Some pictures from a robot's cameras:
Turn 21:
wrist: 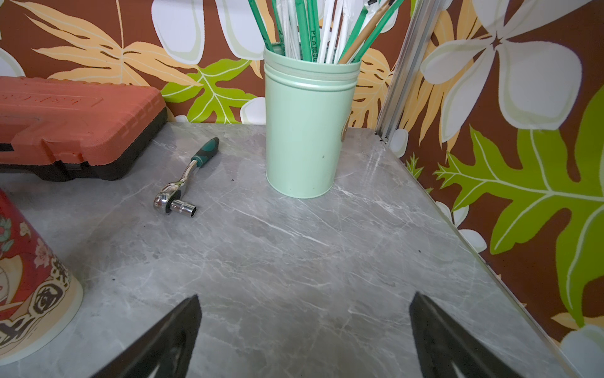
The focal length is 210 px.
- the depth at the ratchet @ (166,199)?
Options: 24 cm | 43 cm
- 24 cm
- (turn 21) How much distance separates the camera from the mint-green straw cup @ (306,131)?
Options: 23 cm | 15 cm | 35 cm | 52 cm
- 23 cm
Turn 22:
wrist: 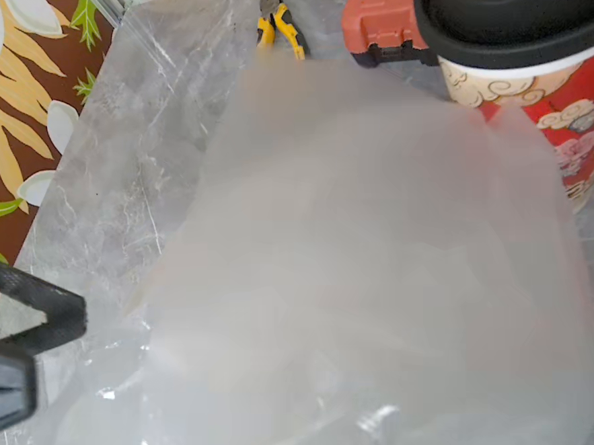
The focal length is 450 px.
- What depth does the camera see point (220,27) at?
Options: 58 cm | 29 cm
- 58 cm
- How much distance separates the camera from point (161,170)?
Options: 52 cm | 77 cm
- 52 cm
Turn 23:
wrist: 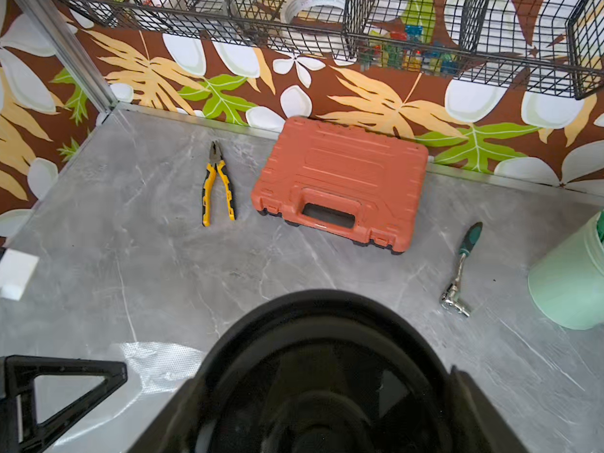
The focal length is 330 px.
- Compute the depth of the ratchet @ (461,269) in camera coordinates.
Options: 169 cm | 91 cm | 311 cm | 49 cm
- 49 cm
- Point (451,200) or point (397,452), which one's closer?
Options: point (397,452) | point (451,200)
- point (397,452)
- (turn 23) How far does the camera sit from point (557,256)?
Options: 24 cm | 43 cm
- 43 cm
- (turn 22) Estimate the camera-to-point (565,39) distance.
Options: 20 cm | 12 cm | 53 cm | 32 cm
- 20 cm
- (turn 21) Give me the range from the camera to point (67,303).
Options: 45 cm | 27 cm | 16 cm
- 16 cm
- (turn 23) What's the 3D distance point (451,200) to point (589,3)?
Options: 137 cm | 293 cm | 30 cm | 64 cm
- 30 cm
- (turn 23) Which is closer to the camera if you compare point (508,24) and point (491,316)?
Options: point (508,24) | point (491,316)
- point (508,24)
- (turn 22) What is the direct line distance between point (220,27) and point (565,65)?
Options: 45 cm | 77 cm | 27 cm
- 45 cm
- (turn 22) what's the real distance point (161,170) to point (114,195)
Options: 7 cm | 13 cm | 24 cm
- 7 cm
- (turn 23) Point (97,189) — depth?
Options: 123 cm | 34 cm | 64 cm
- 64 cm
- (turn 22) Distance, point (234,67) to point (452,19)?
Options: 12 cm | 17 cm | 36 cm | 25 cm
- 36 cm
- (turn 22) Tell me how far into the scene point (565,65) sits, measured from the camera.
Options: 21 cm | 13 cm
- 21 cm
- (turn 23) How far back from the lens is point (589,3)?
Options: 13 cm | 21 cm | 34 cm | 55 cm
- 34 cm
